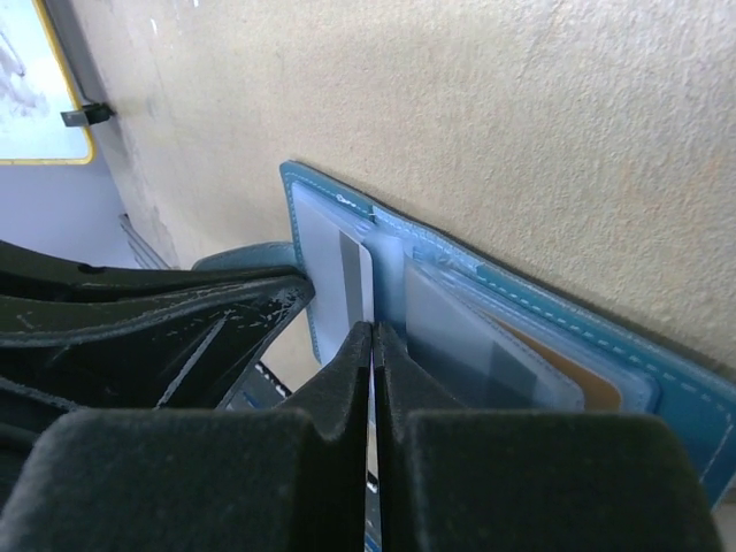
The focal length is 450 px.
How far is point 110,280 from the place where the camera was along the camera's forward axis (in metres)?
0.16

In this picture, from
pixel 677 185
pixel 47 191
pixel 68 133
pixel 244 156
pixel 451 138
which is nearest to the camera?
pixel 677 185

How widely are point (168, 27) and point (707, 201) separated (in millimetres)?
250

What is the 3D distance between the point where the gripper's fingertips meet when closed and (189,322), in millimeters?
67

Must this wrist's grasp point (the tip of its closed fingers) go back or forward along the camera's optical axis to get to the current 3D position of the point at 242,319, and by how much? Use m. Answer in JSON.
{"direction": "forward", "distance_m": 0.024}

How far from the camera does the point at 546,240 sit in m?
0.10

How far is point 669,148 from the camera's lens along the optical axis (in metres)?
0.07

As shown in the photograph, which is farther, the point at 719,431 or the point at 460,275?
the point at 460,275

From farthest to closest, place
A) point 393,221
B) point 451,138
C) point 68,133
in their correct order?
point 68,133 → point 393,221 → point 451,138

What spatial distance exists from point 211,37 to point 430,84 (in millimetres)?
132

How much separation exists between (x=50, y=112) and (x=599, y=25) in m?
0.50

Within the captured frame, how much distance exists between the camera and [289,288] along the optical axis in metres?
0.18

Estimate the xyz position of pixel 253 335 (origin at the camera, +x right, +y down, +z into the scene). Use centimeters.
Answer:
(-4.8, 2.1, 17.9)

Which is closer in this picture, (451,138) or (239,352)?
(451,138)

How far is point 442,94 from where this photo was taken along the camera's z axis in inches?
4.10

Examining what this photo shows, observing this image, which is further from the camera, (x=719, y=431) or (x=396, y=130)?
(x=396, y=130)

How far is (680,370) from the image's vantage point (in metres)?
0.08

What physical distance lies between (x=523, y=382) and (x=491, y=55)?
71 millimetres

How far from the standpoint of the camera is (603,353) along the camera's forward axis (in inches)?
3.52

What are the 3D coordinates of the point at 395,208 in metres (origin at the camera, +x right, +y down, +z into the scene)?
(0.006, -0.022, 0.136)

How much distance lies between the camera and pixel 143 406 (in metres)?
0.17

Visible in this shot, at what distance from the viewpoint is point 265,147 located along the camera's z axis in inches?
7.50

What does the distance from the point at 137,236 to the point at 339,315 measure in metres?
0.56

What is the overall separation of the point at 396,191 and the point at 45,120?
17.93 inches

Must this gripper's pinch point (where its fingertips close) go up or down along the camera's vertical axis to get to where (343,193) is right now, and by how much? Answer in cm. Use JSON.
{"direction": "up", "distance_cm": 4.4}

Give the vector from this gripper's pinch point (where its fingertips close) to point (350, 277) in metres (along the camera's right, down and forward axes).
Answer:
(-0.008, -0.017, 0.005)

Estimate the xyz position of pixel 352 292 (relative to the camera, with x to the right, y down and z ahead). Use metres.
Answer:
(-0.008, 0.004, 0.158)
